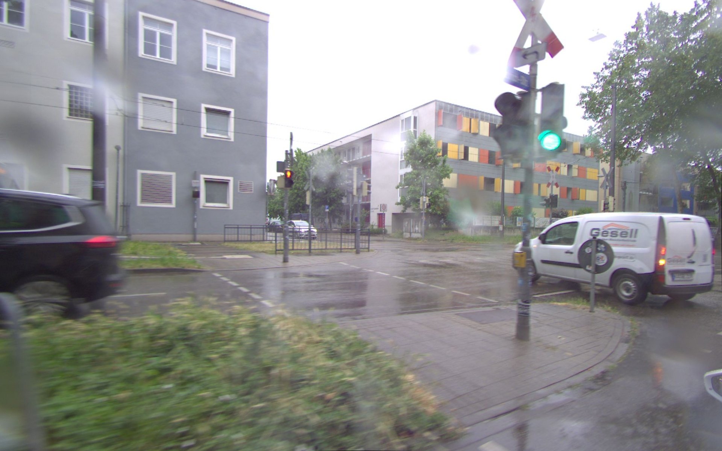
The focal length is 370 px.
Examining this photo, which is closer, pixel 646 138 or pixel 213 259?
pixel 213 259

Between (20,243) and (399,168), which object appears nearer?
(20,243)

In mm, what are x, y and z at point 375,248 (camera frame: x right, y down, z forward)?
(515, 868, 16410)

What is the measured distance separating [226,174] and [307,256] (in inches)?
445

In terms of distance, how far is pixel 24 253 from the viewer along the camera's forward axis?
14.6ft

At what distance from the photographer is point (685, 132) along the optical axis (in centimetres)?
3281

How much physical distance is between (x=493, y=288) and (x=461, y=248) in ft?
31.4

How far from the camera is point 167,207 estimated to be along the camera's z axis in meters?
20.0

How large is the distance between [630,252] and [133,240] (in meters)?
8.75

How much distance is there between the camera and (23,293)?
444 cm

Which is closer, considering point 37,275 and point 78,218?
point 37,275

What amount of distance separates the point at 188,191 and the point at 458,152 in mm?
25638

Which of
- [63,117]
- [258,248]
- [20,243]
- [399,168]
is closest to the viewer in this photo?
[20,243]

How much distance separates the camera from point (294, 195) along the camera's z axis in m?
51.4

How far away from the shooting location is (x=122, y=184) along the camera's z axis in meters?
18.8

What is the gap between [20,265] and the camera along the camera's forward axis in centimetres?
449

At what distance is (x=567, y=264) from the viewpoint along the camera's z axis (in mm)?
8748

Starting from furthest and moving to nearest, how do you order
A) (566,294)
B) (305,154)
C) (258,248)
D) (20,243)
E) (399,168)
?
(305,154), (399,168), (258,248), (566,294), (20,243)

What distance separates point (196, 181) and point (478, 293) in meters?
17.7

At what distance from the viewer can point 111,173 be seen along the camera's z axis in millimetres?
18630

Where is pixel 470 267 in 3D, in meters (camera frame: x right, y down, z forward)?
(3.31, 1.15, 11.44)

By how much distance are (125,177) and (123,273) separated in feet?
54.7

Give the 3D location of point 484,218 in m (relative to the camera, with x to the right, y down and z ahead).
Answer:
(10.52, -0.82, 32.26)
